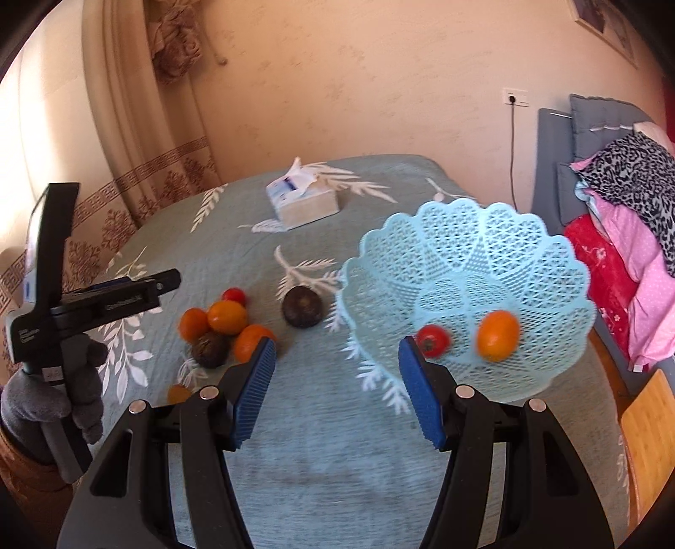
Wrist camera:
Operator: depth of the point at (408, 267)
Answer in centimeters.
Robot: Roughly 26.1 cm from the viewpoint.
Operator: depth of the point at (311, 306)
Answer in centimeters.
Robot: Roughly 24.2 cm from the viewpoint.
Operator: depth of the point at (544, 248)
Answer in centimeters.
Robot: Roughly 19.0 cm from the viewpoint.
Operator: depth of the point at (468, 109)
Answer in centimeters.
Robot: Roughly 91.9 cm from the viewpoint.
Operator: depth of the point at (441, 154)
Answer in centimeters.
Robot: Roughly 107.3 cm from the viewpoint.
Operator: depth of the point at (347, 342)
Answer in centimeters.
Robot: Roughly 22.7 cm from the viewpoint.
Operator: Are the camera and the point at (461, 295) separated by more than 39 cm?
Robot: Nope
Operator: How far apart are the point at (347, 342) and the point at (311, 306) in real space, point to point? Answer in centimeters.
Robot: About 4.8 cm, straight-line.
